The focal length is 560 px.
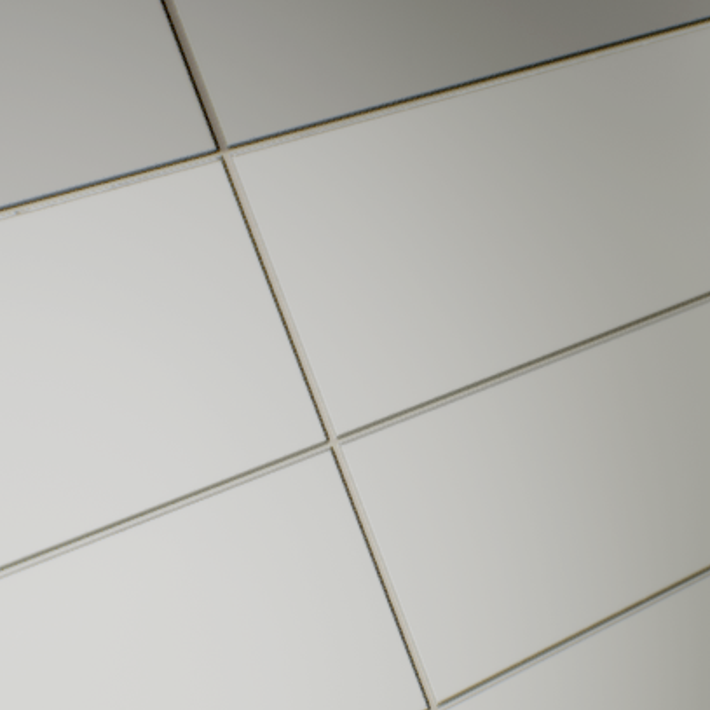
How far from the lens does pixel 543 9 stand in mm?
1010

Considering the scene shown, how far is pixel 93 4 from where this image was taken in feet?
3.07

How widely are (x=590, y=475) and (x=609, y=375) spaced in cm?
19

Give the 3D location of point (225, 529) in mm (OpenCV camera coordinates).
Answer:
(-201, 283, 915)

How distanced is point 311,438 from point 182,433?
0.20 meters

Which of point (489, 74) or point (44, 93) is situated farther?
point (489, 74)

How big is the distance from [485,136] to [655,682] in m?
1.06

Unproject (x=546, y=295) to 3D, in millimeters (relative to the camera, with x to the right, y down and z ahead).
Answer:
(353, -106, 986)

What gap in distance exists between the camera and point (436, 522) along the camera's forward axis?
95 cm

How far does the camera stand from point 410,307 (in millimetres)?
961

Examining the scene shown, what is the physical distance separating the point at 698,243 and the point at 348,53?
2.41 ft

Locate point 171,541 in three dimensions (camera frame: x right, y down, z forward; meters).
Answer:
(-0.28, 0.30, 0.91)

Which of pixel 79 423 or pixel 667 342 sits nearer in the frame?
pixel 79 423

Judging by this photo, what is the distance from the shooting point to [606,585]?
971 millimetres

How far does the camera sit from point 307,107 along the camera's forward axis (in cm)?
96

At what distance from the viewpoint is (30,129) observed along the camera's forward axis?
919 mm

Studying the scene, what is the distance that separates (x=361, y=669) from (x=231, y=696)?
0.70ft

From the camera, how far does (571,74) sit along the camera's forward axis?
3.31 ft

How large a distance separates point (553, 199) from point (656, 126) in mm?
262

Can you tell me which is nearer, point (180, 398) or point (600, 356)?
point (180, 398)

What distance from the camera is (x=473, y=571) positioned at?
0.95m
